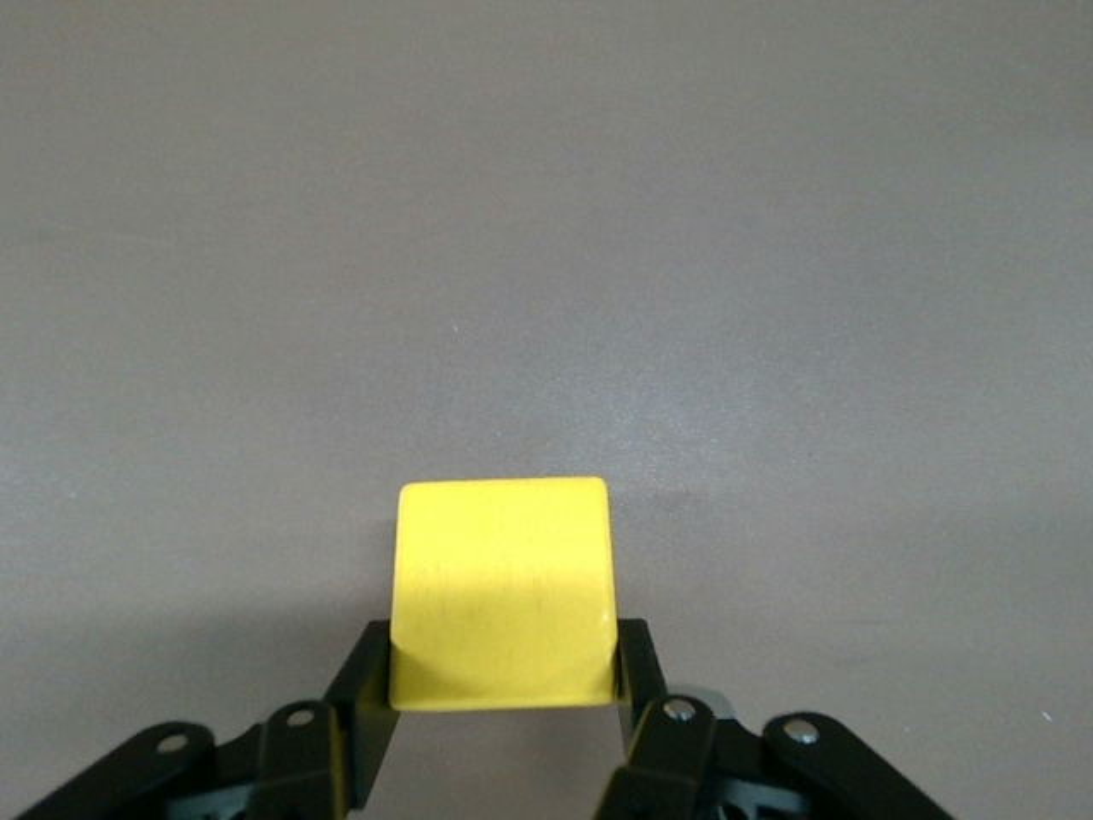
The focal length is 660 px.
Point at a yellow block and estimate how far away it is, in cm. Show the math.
Pixel: (502, 610)
Endpoints: (498, 481), (504, 708)
Apparent size = √((504 - 498)² + (708 - 481)²) = 227 px
Physical size ≈ 4.8 cm
Distance from the camera = focal length · physical size / apparent size = 660 · 4.8 / 227 = 14.0 cm
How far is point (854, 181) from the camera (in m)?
0.22
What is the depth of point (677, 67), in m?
0.22
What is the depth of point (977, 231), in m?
0.21
